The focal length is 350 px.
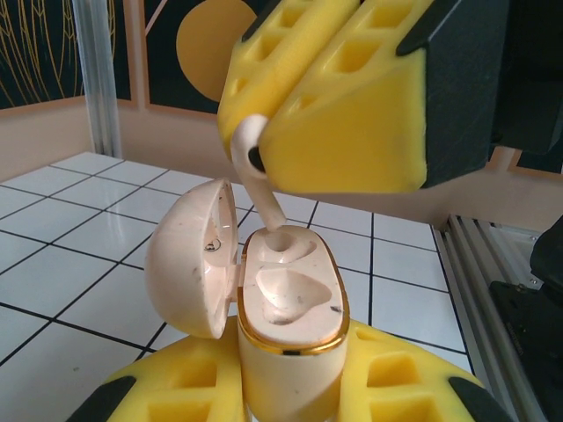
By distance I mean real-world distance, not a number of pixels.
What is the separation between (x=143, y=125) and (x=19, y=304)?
0.484 metres

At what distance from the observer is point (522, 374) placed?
0.332 m

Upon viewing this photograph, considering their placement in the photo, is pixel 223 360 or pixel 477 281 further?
pixel 477 281

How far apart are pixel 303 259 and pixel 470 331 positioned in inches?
15.13

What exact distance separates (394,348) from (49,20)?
756mm

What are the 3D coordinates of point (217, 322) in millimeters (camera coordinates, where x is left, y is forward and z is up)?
(12, 65, -20)

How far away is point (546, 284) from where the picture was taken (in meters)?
0.333

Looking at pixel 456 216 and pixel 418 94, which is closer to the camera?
pixel 418 94

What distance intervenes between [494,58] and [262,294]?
0.243ft

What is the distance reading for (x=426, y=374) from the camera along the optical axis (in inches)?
2.47

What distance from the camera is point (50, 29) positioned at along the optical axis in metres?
0.596

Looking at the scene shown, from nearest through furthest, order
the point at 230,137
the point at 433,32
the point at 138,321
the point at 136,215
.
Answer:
the point at 433,32 < the point at 230,137 < the point at 138,321 < the point at 136,215

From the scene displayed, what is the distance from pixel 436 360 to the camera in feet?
0.219

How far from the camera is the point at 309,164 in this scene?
8.0cm

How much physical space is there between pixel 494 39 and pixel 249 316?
0.078m

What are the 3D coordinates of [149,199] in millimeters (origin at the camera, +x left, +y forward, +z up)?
(215, 571, 23)

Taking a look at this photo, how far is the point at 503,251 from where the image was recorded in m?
0.545

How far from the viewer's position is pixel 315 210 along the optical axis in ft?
1.983

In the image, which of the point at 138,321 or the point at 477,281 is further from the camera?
the point at 477,281

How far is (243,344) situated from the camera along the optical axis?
0.064 m

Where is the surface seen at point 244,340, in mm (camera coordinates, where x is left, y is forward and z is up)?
(6, 64, -23)

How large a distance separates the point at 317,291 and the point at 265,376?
2.0 cm

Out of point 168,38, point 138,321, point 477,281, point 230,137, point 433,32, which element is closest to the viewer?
point 433,32
